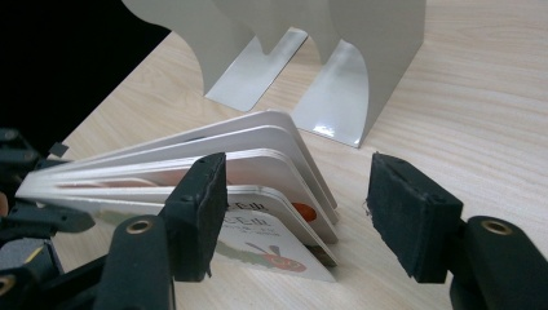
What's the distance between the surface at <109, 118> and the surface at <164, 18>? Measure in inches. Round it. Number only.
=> 9
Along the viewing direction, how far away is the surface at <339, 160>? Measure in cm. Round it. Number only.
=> 25
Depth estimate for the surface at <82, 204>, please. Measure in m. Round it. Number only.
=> 0.17
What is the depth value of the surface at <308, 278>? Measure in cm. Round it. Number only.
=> 21
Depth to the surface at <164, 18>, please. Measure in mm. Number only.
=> 303
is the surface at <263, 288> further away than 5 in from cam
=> yes
